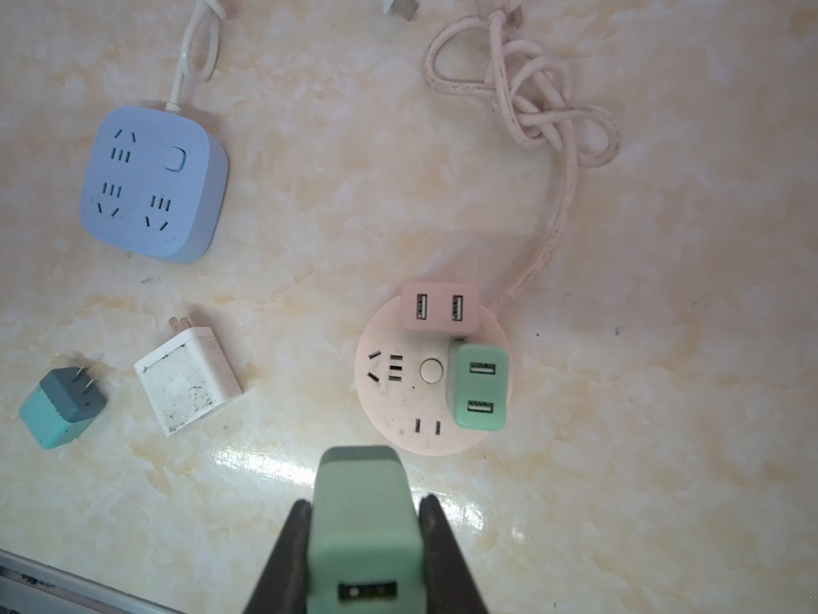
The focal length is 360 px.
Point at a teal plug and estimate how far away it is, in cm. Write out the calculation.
Position in the image: (479, 362)
Edge pixels: (448, 384), (507, 387)
Span in the image = √((507 − 448)² + (387 − 384)²) = 59 px
Actual span ≈ 2.9 cm
Distance = focal length × actual span ÷ span in the image = 360 × 2.9 ÷ 59 = 17.7 cm
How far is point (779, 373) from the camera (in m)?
0.223
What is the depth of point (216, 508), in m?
0.278
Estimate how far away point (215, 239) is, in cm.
28.3
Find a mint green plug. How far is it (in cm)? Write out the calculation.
Position in the image: (367, 549)
Edge pixels: (309, 540), (422, 540)
Span in the image = 422 − 309 = 113 px
Actual span ≈ 2.4 cm
Distance = focal length × actual span ÷ span in the image = 360 × 2.4 ÷ 113 = 7.6 cm
